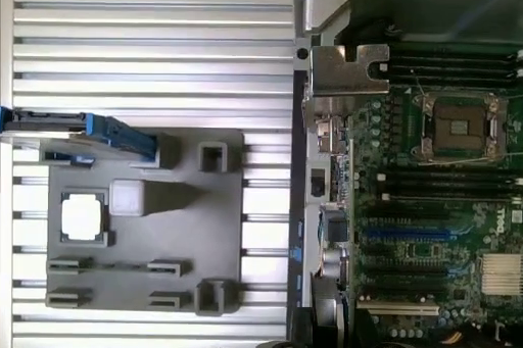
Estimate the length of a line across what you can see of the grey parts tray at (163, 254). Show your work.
True size ≈ 21.8 cm
Edges: (48, 217), (240, 222)
Apparent size = √((240 - 48)² + (222 - 217)²) = 192 px
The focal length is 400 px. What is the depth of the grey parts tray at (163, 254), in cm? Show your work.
Distance = focal length · true size / apparent size = 400 · 21.8 / 192 = 45.4 cm
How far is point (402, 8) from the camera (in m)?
0.36
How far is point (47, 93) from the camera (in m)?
0.46
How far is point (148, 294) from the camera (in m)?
0.46
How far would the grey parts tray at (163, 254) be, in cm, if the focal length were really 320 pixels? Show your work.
Distance = focal length · true size / apparent size = 320 · 21.8 / 192 = 36.3 cm
